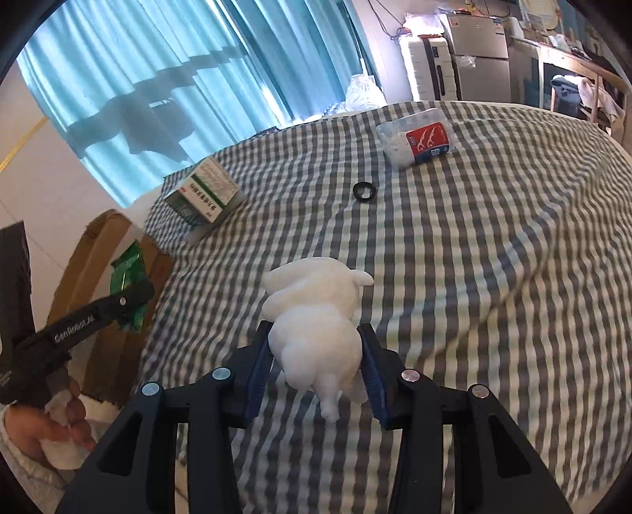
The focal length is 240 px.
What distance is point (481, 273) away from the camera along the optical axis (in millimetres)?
174

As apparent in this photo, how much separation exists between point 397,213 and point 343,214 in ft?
0.198

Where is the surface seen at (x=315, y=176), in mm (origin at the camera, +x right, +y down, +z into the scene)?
(-1, -122, 324)

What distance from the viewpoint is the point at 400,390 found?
0.069 m

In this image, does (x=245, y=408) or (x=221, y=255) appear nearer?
(x=245, y=408)

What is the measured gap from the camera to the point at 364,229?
0.244 metres

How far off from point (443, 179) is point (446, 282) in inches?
4.89

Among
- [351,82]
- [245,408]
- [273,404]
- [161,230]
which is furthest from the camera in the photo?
[351,82]

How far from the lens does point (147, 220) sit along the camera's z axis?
494 millimetres

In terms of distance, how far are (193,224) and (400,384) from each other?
0.385 m

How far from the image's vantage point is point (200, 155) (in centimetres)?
107.5

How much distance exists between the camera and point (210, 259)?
327 mm

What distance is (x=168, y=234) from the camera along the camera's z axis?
0.414 metres

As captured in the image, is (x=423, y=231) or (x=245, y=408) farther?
(x=423, y=231)

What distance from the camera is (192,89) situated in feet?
3.105

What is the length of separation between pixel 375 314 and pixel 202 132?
134.4 centimetres

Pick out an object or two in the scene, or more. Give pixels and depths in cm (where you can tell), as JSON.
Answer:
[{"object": "green medicine carton", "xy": [204, 198], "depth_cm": 31.0}, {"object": "sachet", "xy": [126, 277], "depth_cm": 16.3}, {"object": "white plush toy", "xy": [316, 324], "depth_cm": 9.6}, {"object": "black ring", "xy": [364, 192]}, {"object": "box", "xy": [99, 253]}, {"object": "red label", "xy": [415, 137], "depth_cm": 22.9}]

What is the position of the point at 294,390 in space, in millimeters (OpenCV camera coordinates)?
(-18, 107, 187)
